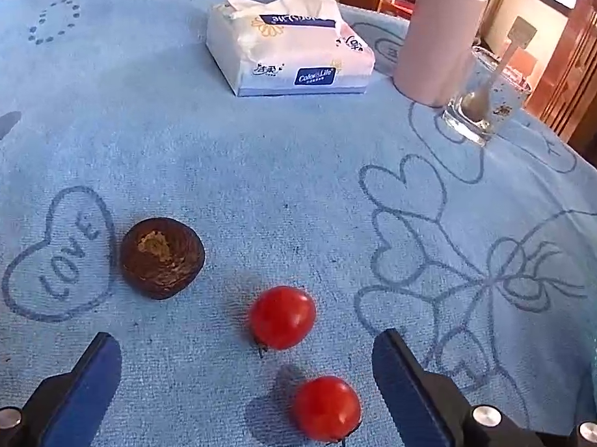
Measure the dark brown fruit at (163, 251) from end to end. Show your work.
Actual size ≈ 3.7 cm
Edges: (134, 288), (184, 225)
Size in pixels = √((184 - 134)² + (288 - 225)²) = 80 px
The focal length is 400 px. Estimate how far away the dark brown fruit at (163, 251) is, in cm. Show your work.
Distance = focal length × actual size / size in pixels = 400 × 3.7 / 80 = 18.5 cm
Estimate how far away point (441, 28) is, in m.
0.291
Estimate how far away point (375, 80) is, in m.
0.360
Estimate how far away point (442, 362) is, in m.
0.179
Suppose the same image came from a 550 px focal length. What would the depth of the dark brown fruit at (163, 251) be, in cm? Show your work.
Distance = focal length × actual size / size in pixels = 550 × 3.7 / 80 = 25.4 cm
